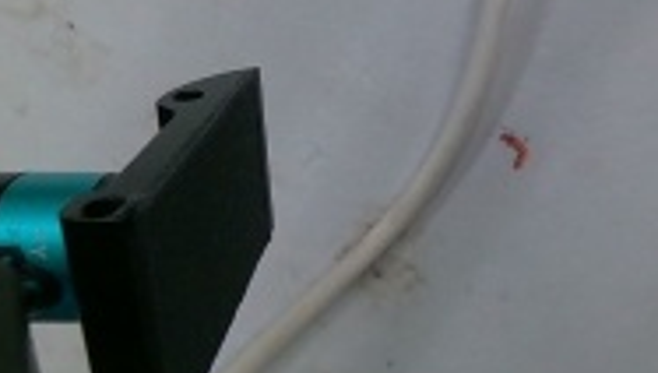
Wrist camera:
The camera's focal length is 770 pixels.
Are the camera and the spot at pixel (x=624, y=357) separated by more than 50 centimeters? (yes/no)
no

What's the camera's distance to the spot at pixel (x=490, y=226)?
That's 22.7 centimeters.

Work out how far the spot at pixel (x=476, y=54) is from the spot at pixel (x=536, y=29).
Around 2.0 centimeters, point to point.

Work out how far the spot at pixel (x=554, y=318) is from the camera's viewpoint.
It's about 22.7 centimeters away.

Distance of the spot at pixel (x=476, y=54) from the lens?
About 21.2 centimeters.

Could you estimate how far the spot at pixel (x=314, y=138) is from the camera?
23.5 centimeters, roughly.

